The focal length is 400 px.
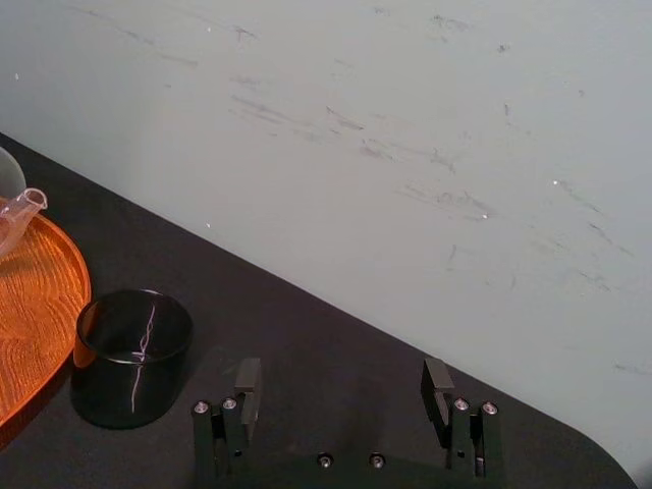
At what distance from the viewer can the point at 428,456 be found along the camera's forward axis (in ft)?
0.997

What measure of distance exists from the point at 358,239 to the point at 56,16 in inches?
15.86

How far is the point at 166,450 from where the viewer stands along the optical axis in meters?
0.241

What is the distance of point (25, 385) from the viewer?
0.243 meters

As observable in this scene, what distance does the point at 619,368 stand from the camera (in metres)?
0.375

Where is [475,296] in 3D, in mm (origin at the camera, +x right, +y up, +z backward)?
(144, -45, -393)

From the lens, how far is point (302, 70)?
1.207 feet

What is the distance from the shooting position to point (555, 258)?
1.176 feet

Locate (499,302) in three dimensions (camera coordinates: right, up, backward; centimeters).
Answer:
(16.6, -5.0, -38.7)

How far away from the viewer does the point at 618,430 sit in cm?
39.6

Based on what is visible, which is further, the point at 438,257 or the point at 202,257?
the point at 202,257

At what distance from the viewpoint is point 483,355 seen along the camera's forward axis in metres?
0.411

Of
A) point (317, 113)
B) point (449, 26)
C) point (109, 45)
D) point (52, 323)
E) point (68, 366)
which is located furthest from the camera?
point (109, 45)

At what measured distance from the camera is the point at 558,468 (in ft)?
1.117

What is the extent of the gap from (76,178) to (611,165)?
21.98 inches

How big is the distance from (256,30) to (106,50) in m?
0.178

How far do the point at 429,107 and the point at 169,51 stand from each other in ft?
0.868

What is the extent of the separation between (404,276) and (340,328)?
8.4cm

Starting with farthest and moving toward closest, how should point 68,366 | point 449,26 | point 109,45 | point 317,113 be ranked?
point 109,45 → point 317,113 → point 449,26 → point 68,366

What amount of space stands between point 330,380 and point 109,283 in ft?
0.686

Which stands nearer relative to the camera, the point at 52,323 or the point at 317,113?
the point at 52,323

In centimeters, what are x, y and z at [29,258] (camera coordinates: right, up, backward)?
(-25.3, -0.6, -33.5)

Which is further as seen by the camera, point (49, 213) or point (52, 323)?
point (49, 213)
